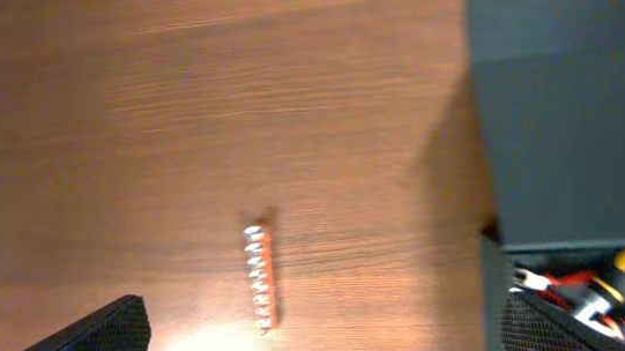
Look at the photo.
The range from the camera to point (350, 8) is 37 cm.
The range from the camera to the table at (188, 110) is 41 cm.
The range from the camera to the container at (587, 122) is 31 cm.
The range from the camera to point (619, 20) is 33 cm.
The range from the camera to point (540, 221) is 28 cm.
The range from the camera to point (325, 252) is 39 cm.
